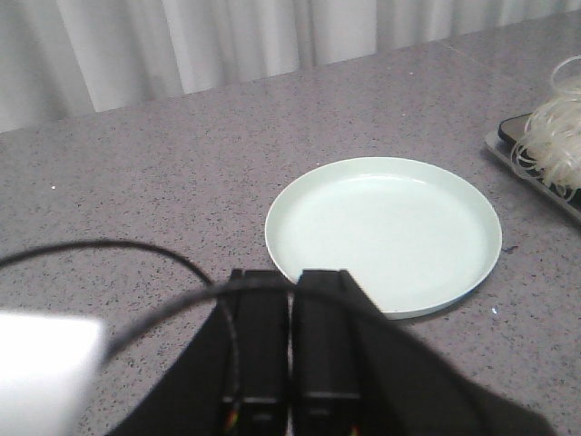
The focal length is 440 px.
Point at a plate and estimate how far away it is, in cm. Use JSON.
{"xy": [412, 231], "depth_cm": 36.6}
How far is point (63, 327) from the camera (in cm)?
7.2
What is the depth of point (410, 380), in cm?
7.1
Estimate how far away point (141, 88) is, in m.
0.648
